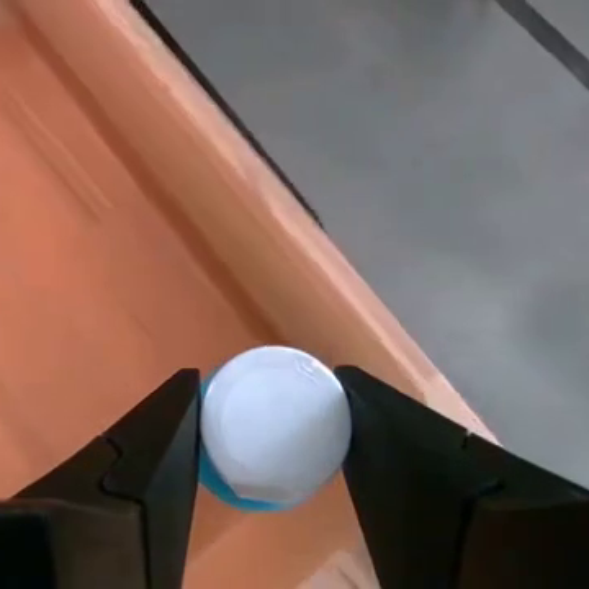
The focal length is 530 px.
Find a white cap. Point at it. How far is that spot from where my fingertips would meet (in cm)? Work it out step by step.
Where the fingertips would meet: pixel (277, 385), depth ~ 10.9 cm
White cap: pixel (274, 414), depth ~ 9.0 cm
Ahead = object depth - fingertip depth = 9.0 - 10.9 = -1.9 cm
Right of the fingertips ~ -0.2 cm
Down from the fingertips ~ 0.2 cm
Total distance = sqrt(ahead**2 + right**2 + down**2) = sqrt((-1.9)**2 + (-0.2)**2 + 0.2**2) = 1.9 cm
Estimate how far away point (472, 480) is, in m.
0.06
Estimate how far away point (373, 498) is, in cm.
8.4
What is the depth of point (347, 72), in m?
1.28
